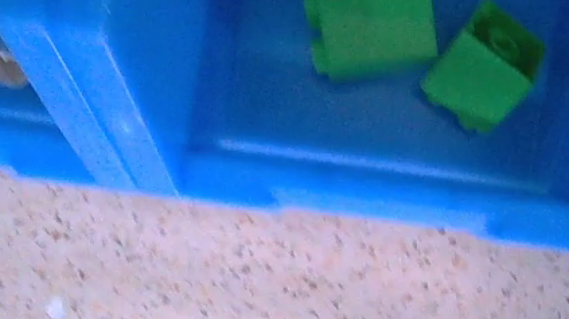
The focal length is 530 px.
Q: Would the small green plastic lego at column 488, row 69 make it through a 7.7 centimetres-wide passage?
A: Yes
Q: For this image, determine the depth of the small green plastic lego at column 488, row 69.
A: 18.8 centimetres
